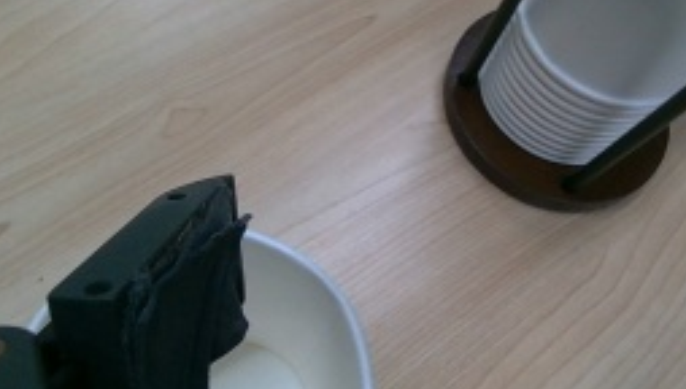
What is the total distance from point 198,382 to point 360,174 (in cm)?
17.1

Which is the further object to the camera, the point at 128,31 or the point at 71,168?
the point at 128,31

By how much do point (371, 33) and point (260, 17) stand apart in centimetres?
5.1

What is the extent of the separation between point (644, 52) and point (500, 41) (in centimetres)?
6.1

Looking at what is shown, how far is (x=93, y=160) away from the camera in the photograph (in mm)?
240

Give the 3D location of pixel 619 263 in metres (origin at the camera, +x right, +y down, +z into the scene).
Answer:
(0.120, 0.030, 0.241)

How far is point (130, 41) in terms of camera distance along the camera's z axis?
0.264 metres

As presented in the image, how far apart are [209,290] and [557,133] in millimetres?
178

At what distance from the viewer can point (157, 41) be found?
0.265 meters

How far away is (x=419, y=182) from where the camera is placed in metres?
0.249

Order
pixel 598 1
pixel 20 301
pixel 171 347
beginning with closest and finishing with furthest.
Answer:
pixel 171 347, pixel 598 1, pixel 20 301

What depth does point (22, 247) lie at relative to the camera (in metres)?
0.224

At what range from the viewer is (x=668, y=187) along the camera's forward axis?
10.20 inches

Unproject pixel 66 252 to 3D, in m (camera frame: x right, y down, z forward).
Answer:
(-0.099, 0.021, 0.225)

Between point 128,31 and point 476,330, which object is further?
point 128,31

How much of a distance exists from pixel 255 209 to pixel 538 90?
119 mm

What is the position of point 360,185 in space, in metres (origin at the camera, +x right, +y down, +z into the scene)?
(0.008, -0.004, 0.246)

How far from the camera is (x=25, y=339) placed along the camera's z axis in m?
0.069

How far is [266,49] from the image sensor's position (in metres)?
0.269

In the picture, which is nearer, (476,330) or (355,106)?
(476,330)

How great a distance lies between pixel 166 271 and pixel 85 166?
182mm

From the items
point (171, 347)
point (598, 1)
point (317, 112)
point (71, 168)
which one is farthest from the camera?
point (317, 112)

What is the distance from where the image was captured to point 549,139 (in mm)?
230
